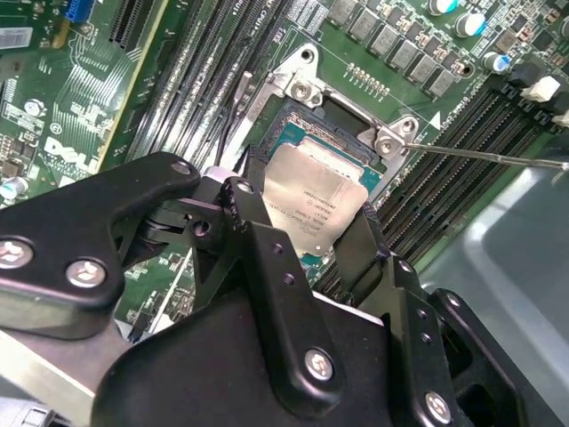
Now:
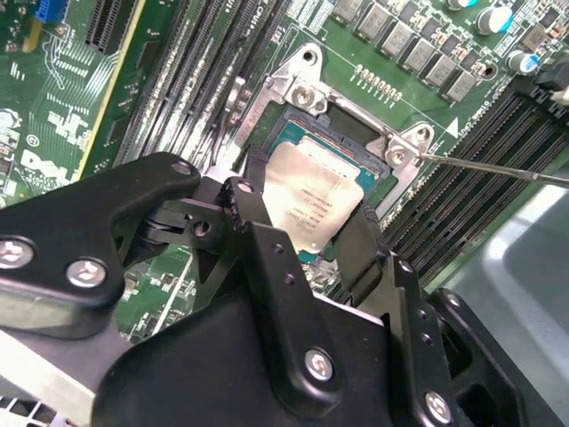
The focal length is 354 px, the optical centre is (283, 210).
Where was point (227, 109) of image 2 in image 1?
[235, 99]
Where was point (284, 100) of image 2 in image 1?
[284, 94]
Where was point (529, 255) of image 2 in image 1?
[504, 237]
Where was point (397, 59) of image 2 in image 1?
[385, 58]
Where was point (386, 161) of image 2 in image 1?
[375, 150]
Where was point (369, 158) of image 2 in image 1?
[360, 147]
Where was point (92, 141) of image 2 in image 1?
[115, 127]
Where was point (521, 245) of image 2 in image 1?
[499, 229]
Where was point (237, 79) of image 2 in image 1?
[244, 72]
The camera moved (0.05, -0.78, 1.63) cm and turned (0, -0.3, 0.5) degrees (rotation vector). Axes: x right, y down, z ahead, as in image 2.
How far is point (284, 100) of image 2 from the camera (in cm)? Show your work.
Same point in image 1: (284, 94)
Lens distortion: small
Corrected for the turn = (284, 94) rotated by (0, 0.3, -0.5) degrees = (285, 94)
Shift in y = 94 - 100 = -6 px, too small to triangulate
Estimated depth ≈ 13.9 cm
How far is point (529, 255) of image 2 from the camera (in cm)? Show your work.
Same point in image 1: (504, 237)
Lens distortion: small
Corrected for the turn = (504, 237) rotated by (0, 0.3, -0.5) degrees = (507, 235)
Shift in x = 507 - 529 = -22 px
Pixels from centre = 507 - 283 = 224 px
Depth = (focal length * move right - pixels from centre * move ahead) / shift = (354 * 0.05 - 224 * 1.63) / (-22) = (17.7 - 365.12) / (-22) = -347.42 / (-22) = 15.8 cm
